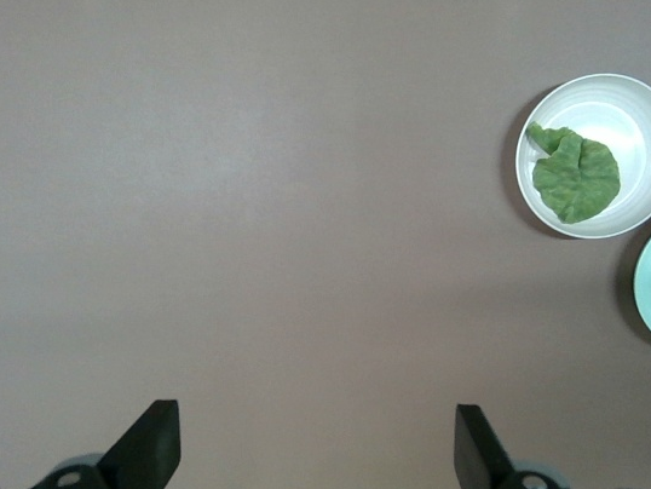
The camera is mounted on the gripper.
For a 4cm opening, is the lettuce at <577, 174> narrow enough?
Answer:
No
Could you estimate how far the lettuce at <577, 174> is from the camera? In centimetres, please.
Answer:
57.7cm
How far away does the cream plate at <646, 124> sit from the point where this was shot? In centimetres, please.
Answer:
57.0cm
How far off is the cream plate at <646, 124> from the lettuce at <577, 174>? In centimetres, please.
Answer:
10.3cm
